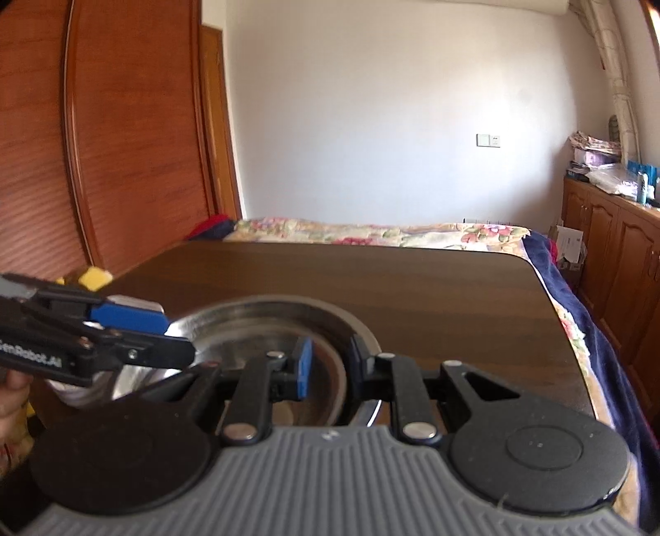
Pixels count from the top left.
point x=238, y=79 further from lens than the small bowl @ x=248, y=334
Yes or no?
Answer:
yes
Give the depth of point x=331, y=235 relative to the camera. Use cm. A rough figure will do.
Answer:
Maybe 136 cm.
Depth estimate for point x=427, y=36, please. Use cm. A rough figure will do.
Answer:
It's roughly 149 cm from the lens.
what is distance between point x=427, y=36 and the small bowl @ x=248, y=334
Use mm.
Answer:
They're about 2162 mm apart.
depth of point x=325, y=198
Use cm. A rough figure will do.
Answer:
It's 220 cm away.
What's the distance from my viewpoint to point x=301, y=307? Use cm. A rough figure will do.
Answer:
The camera is 17 cm from point x=301, y=307.
